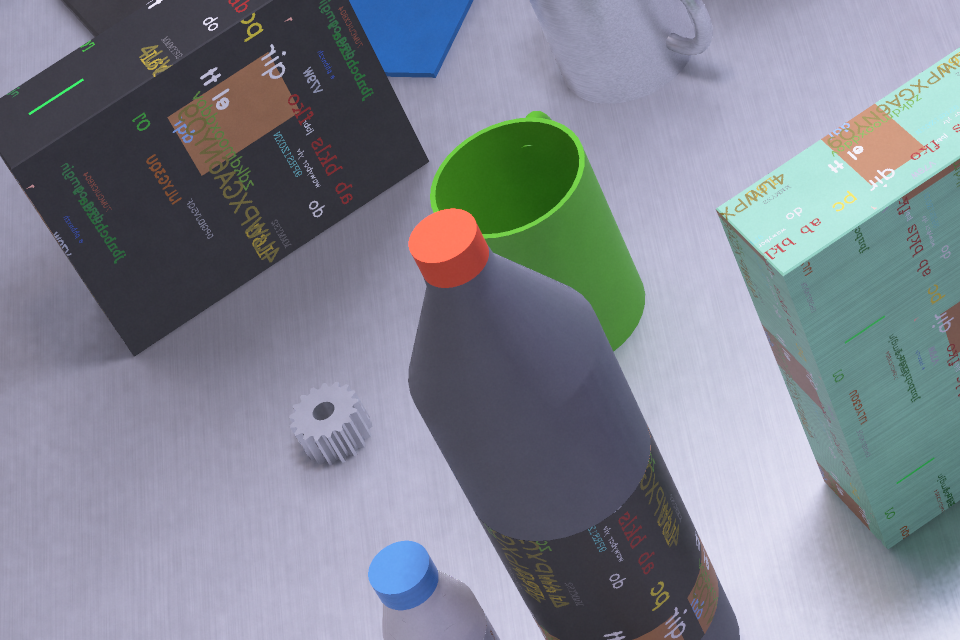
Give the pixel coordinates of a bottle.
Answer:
(554, 449)

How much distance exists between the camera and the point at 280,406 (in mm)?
1544

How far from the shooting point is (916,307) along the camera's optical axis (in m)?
1.247

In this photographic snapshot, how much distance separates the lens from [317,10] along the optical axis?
60.43 inches

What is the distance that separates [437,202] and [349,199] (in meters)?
0.184

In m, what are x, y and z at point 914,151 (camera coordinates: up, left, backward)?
(0.075, -0.194, -1.215)

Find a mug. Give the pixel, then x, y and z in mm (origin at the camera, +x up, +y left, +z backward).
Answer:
(525, 188), at (72, -25, -1500)

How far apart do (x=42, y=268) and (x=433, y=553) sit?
38.8 cm

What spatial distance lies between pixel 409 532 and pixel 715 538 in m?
0.172

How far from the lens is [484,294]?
1137 millimetres

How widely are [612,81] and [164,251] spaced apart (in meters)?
0.280

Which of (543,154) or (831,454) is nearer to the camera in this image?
(831,454)

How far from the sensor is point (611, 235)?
57.35 inches

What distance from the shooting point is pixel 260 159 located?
1.574 metres

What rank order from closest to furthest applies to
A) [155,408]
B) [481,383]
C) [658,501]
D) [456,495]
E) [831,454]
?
1. [481,383]
2. [658,501]
3. [831,454]
4. [456,495]
5. [155,408]

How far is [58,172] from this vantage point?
1.512 m

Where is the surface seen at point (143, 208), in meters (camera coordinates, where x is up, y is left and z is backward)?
(0.064, 0.192, -1.553)

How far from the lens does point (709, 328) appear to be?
58.02 inches

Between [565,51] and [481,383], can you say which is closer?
[481,383]
